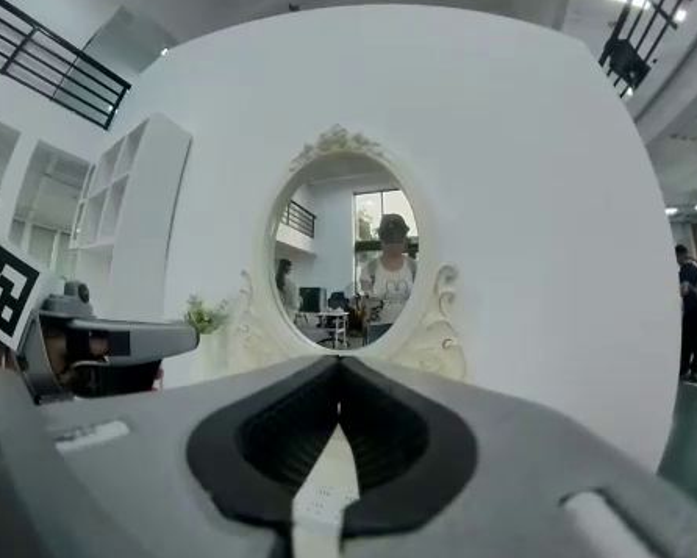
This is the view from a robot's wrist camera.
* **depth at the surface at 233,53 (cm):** 98
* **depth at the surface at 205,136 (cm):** 92
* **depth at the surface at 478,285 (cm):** 52
